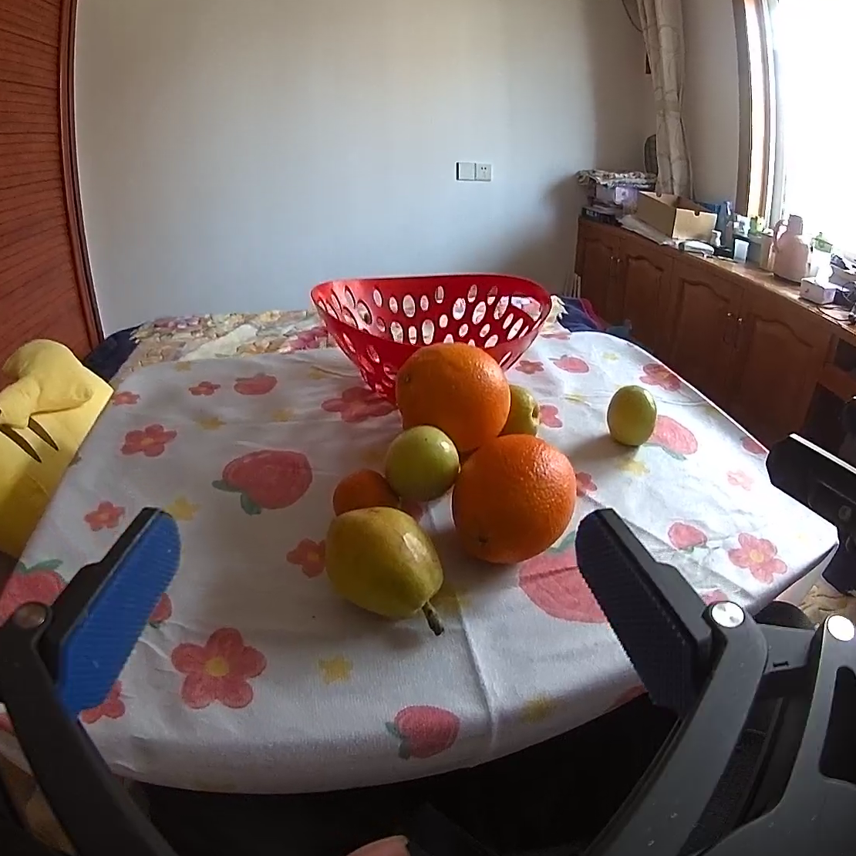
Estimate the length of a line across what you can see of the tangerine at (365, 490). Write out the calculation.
Actual size ≈ 3.8 cm
Edge pixels: (332, 494), (390, 487)
Size in the image = sqrt((390 - 332)^2 + (494 - 487)^2) = 58 px
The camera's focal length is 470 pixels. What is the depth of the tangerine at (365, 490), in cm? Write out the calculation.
Distance = focal length * actual size / size in the image = 470 * 3.8 / 58 = 30.8 cm
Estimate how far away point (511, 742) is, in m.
0.19
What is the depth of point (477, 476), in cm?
27.1
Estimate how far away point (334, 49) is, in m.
1.75
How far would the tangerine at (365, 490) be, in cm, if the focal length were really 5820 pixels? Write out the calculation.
Distance = focal length * actual size / size in the image = 5820 * 3.8 / 58 = 381.3 cm
